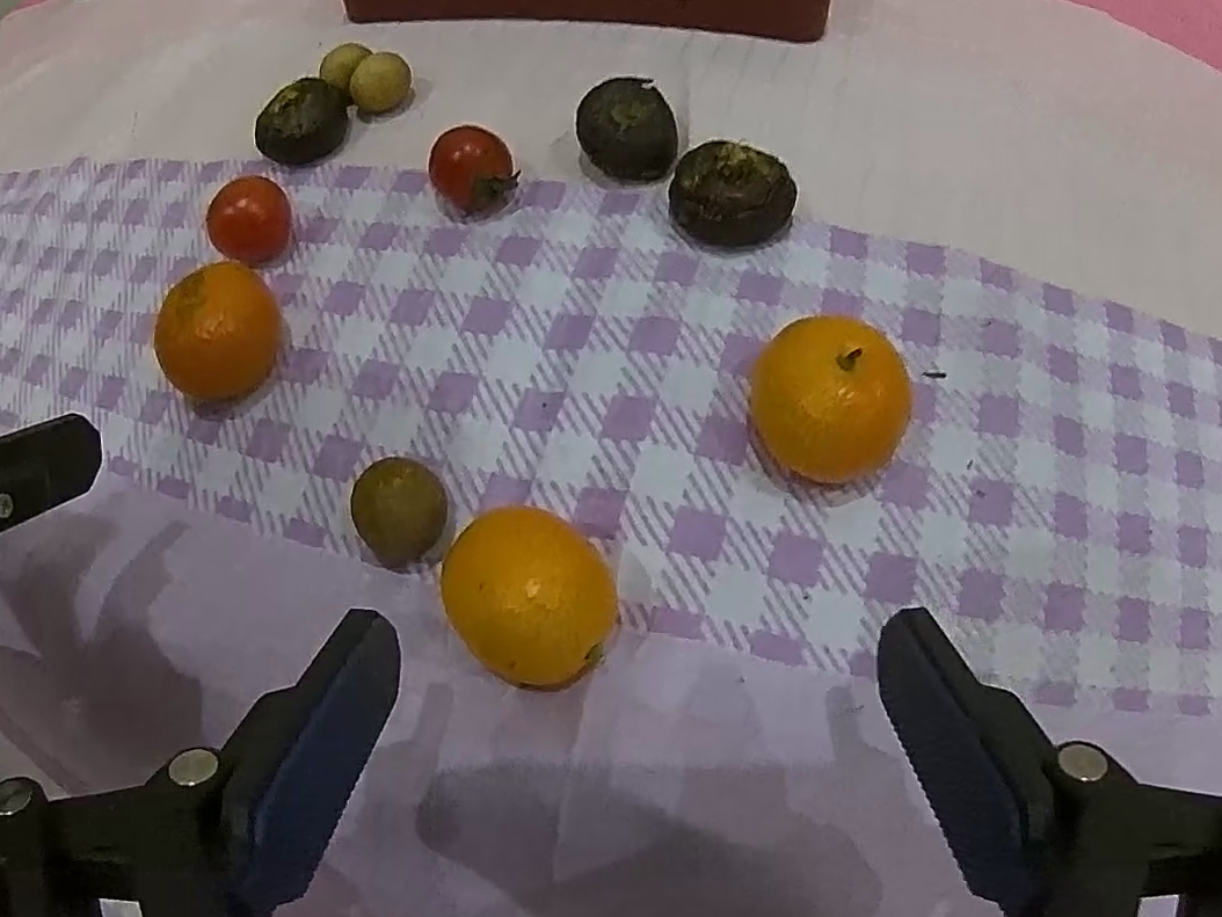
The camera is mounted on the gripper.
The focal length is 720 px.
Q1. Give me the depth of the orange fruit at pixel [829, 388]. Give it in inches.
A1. 6

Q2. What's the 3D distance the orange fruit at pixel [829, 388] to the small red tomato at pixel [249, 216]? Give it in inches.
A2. 7

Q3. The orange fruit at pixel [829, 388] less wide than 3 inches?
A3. yes

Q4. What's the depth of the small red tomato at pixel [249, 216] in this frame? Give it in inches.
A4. 8

